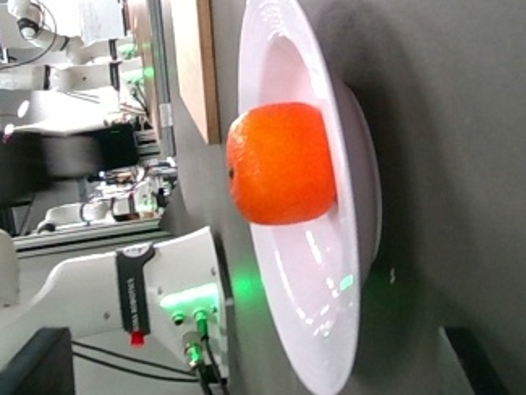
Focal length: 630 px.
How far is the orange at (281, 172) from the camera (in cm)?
33.1
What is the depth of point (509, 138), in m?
0.19
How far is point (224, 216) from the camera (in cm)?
82.2
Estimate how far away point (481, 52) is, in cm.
20.2
